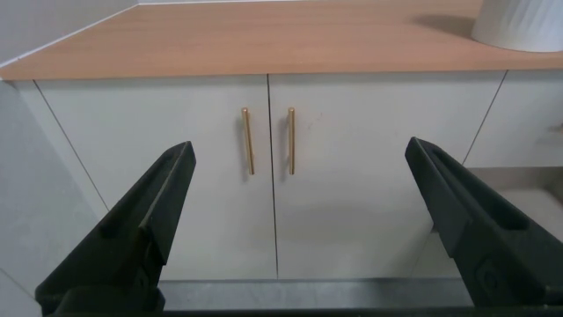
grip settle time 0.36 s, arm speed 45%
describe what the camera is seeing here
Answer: Two dark gripper fingers are in front of a white cabinet with brass-coloured handles and a wood-toned top with a white container on it.
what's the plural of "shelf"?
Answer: shelves
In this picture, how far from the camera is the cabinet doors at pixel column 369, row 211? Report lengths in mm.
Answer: Estimated at 657mm.
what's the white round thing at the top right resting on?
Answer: It's resting on the wooden countertop.
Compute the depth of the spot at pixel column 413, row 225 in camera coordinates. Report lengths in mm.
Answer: 694mm or so.
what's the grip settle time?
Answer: 0.36 s
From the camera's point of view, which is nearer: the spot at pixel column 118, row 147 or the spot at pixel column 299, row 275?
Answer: The closer one is the spot at pixel column 118, row 147.
